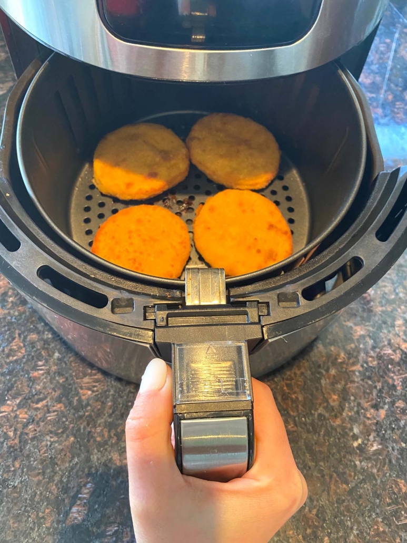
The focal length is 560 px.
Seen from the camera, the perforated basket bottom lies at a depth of 43 cm.
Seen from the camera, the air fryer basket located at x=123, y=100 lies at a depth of 42 cm.
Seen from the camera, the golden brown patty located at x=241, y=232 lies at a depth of 38 cm.
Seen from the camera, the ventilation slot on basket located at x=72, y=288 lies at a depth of 29 cm.
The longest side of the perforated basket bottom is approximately 18 cm.
